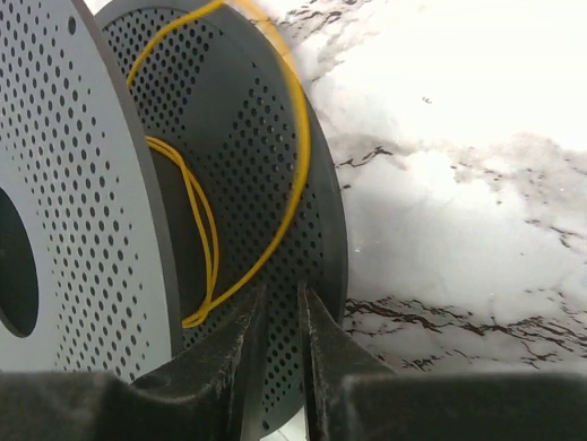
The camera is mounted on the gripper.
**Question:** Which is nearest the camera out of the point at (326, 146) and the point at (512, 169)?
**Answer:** point at (512, 169)

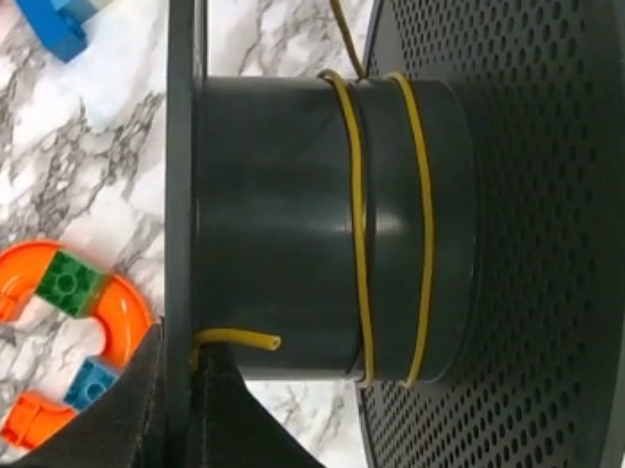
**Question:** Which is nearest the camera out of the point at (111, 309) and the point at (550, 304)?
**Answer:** point at (550, 304)

